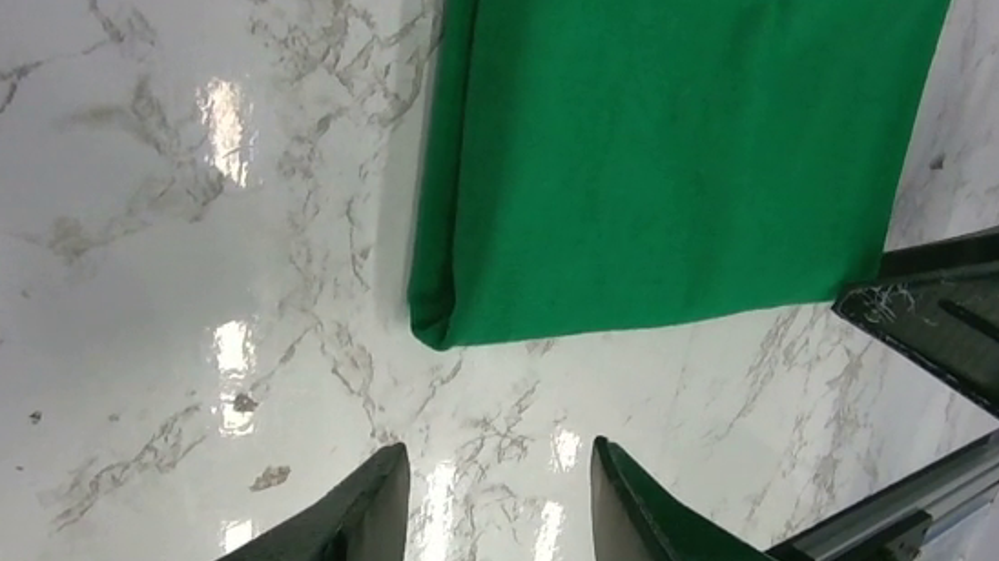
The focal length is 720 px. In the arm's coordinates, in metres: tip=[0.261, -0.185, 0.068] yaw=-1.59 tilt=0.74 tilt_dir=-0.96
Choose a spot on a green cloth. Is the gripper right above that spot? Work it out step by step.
Green cloth: at (673, 112)
Spot straight below the gripper: (364, 357)
Error right in the image ~ 0.088 m
Error up in the image ~ 0.058 m
Image right, in the arm's axes = (cos(yaw), sin(yaw)) = (cos(-1.59), sin(-1.59)) = (-0.019, -1.000)
Image up, in the arm's axes = (-sin(yaw), cos(yaw)) = (1.000, -0.019)
Move = error right * image right + error up * image up = 0.088 * (-0.019, -1.000) + 0.058 * (1.000, -0.019) = (0.056, -0.089) m
Goal = tip + move = (0.261, -0.185) + (0.056, -0.089) = (0.317, -0.274) m
Distance to move = sqrt(0.056**2 + (-0.089)**2) = 0.105 m
Lined up (within 0.02 m)? 0.105 >= 0.02, so no
